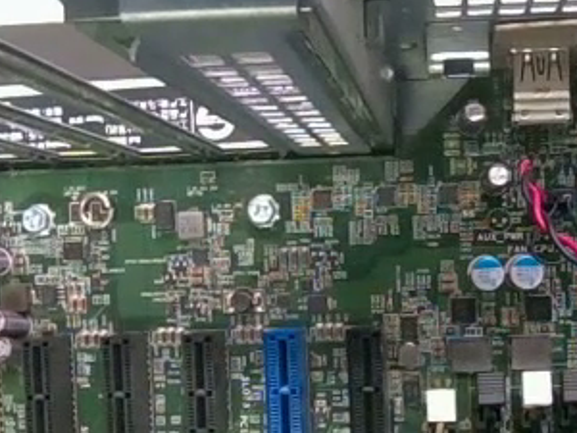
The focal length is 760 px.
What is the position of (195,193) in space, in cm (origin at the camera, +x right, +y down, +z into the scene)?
(-2.3, -0.6, 20.1)

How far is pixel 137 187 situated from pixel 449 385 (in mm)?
94

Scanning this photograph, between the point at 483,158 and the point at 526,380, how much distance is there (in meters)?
0.06

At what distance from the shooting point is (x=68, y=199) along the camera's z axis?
0.21m

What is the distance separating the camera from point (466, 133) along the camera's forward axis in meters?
0.19

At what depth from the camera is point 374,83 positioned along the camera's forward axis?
146mm

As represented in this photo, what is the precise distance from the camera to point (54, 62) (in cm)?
11.3

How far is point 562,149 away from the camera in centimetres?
18.2

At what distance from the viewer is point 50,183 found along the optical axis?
0.684 feet

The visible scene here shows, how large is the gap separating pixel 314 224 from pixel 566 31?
76 millimetres

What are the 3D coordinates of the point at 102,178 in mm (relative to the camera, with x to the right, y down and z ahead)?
(-47, -9, 206)

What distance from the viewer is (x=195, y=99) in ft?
0.41

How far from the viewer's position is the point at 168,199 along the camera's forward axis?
0.20 m

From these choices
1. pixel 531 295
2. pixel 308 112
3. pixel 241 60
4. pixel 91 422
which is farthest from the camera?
pixel 91 422

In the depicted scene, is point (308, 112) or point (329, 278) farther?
point (329, 278)

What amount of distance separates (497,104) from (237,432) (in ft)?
0.34

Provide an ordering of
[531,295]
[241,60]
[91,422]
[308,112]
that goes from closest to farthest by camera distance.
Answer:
[241,60] < [308,112] < [531,295] < [91,422]

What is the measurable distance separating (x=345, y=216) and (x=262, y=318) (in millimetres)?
33

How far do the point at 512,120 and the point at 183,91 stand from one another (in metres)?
0.08

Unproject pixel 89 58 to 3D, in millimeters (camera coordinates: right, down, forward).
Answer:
(-26, -21, 110)

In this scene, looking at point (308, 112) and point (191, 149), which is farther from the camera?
point (191, 149)

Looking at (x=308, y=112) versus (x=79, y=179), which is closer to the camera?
(x=308, y=112)

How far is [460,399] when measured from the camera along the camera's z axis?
18.1cm
